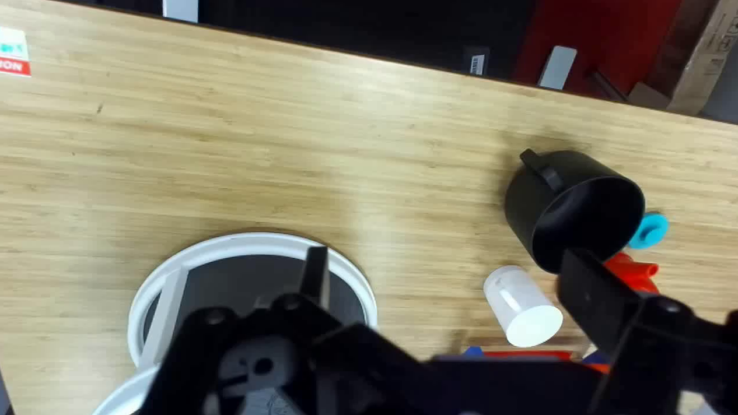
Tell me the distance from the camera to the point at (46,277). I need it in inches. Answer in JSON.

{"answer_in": 18.6}

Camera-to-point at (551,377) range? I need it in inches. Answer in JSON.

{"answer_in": 3.6}

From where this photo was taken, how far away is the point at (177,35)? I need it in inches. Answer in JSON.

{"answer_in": 14.7}

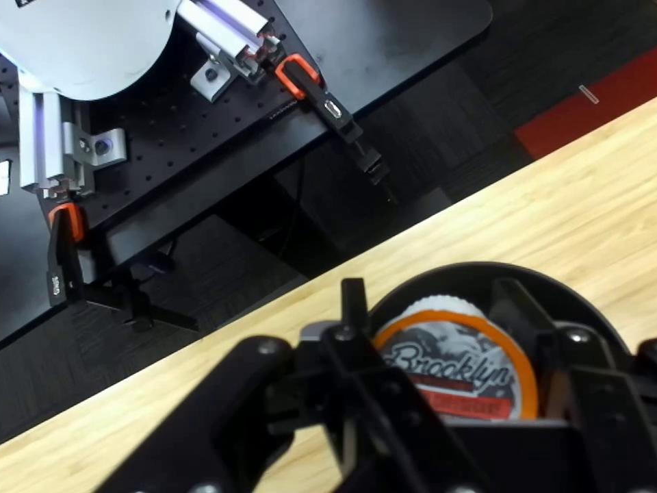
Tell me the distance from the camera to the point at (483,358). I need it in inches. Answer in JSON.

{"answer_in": 5.8}

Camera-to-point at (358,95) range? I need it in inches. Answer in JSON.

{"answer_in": 18.1}

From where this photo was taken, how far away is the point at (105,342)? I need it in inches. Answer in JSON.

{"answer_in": 55.2}

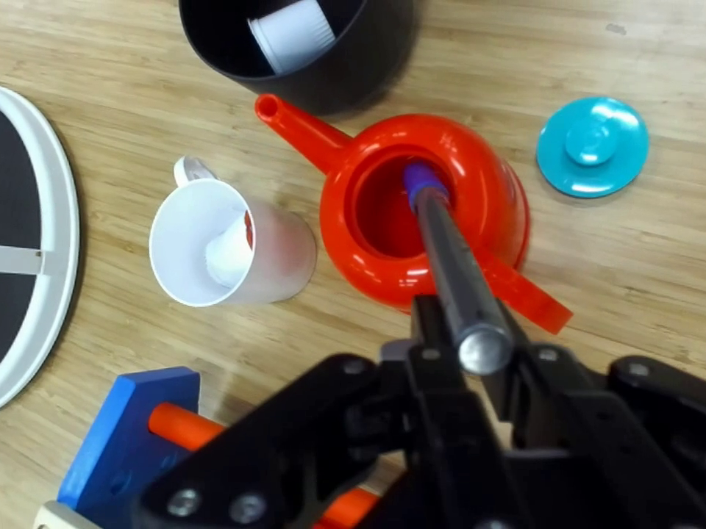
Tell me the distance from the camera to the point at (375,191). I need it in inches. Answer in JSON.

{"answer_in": 10.9}

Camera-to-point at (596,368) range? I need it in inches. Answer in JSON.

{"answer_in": 11.6}

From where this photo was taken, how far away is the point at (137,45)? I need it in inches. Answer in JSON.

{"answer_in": 17.5}

